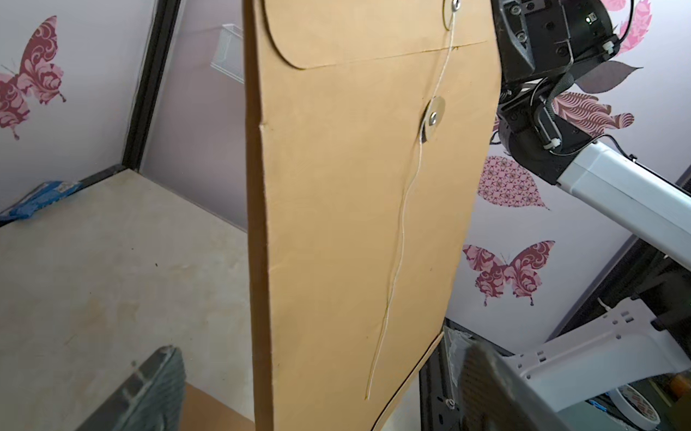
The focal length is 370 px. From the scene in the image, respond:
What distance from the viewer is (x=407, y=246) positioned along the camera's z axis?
20.6cm

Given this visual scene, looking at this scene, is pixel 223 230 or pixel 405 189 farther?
pixel 223 230

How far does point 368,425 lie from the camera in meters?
0.24

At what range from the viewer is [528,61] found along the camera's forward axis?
27.1 cm

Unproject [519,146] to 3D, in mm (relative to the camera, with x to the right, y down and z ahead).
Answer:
(181, -70, 394)

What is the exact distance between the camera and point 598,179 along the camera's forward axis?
36.9cm

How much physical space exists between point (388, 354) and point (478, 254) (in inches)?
24.17

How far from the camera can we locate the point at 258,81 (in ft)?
0.27

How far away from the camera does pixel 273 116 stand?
3.54 inches

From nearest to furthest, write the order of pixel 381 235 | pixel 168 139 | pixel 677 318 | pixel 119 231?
pixel 381 235 < pixel 677 318 < pixel 119 231 < pixel 168 139

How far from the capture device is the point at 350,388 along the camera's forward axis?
19.5 cm

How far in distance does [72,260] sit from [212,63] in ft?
1.35

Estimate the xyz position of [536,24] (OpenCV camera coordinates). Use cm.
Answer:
(15.0, -14.2, 28.3)

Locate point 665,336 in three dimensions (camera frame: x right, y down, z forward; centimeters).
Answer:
(31.2, 10.7, 40.4)

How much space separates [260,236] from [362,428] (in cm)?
17.4

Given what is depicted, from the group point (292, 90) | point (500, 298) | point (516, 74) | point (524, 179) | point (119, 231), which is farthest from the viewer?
point (500, 298)

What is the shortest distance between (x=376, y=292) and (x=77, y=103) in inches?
25.96

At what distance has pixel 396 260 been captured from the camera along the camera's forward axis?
0.20m

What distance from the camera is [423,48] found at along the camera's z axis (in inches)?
6.03

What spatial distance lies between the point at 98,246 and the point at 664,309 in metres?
0.74

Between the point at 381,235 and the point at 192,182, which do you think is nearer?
the point at 381,235

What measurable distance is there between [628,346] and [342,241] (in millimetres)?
417

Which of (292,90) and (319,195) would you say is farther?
(319,195)
